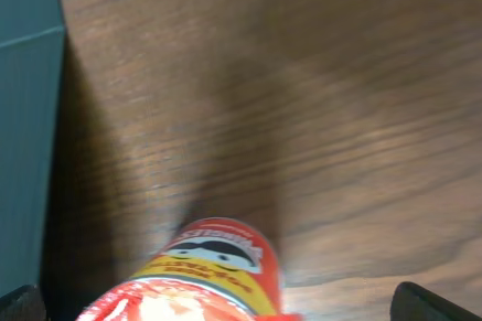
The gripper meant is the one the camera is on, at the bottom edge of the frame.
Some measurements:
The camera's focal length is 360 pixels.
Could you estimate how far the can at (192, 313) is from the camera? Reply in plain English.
Roughly 4 inches from the viewpoint.
